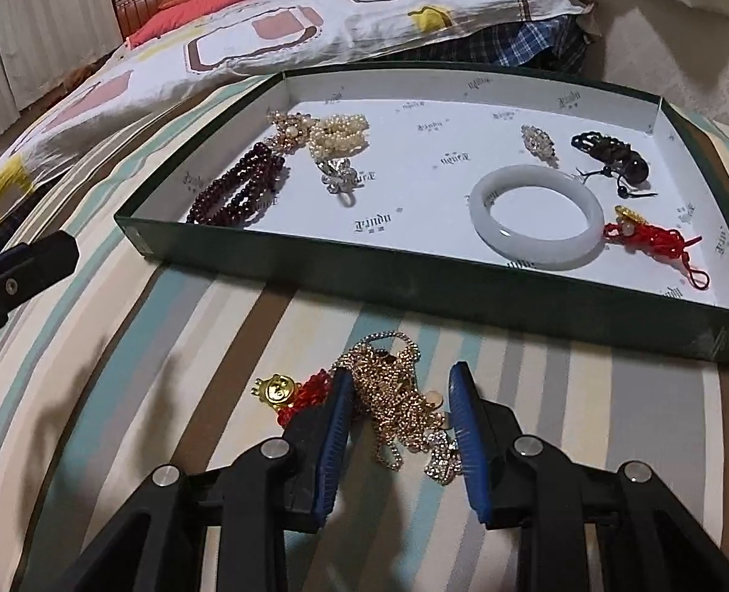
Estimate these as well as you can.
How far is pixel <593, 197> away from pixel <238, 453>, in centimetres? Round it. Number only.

20

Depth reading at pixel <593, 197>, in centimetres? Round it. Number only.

16

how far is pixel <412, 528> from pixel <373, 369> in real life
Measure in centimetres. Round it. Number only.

6

